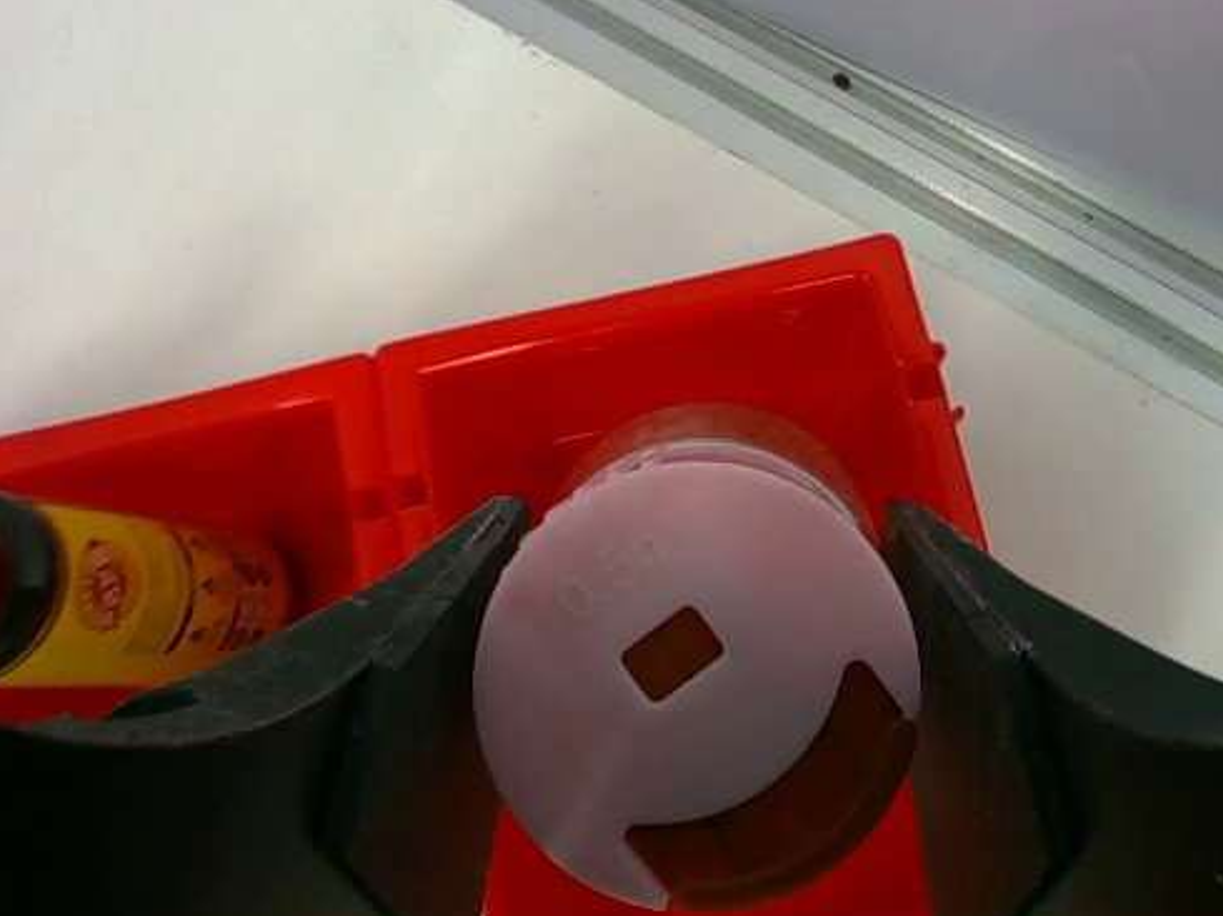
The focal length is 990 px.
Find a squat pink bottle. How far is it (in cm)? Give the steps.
Position in the image: (694, 666)
Opposite edges: (483, 747), (895, 585)
Apparent size = √((895 − 483)² + (747 − 585)²) = 443 px
Real size ≈ 4.5 cm
Distance = focal length × real size / apparent size = 990 × 4.5 / 443 = 10.1 cm
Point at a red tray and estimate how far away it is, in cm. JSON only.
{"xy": [666, 349], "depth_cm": 22.5}
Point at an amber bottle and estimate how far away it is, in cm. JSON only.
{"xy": [101, 586], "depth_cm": 19.4}
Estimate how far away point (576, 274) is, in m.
0.300
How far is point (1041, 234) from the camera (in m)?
0.316
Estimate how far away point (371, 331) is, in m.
0.301
